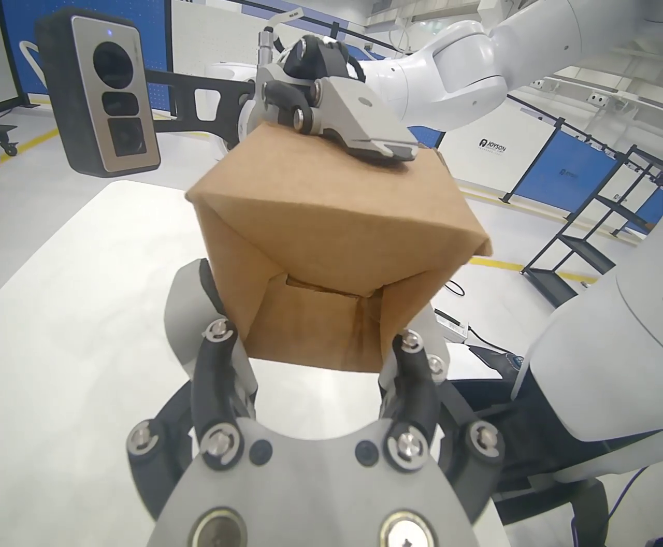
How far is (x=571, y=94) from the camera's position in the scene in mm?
3131

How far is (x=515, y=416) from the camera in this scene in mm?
604

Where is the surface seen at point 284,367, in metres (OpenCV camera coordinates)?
(-0.041, 0.113, 0.312)

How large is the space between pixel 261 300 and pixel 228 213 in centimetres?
3.9

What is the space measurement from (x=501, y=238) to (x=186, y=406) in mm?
2940

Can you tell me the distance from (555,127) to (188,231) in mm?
4124

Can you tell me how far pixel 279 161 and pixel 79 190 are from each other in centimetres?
199.1

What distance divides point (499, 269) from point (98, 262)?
235.2 centimetres

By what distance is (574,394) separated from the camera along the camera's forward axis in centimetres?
31.7

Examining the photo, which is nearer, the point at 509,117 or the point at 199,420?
the point at 199,420

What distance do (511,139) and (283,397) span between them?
3.87 meters

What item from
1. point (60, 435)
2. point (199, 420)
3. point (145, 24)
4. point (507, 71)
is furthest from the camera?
point (145, 24)

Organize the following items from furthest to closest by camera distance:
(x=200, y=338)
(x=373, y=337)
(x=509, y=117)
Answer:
(x=509, y=117), (x=373, y=337), (x=200, y=338)

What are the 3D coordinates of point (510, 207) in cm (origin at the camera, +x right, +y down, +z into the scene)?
(253.9, -92.2, 313.3)

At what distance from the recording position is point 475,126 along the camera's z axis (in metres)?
2.70

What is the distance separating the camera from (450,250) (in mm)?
67

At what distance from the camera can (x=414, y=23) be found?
368.6 centimetres

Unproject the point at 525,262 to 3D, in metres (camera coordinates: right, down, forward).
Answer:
(1.830, -0.132, 2.093)

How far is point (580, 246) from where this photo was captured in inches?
63.72

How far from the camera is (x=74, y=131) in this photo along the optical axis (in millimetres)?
102

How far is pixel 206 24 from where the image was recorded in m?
1.94

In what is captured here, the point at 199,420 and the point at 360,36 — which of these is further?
the point at 360,36

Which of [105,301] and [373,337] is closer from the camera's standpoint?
[373,337]
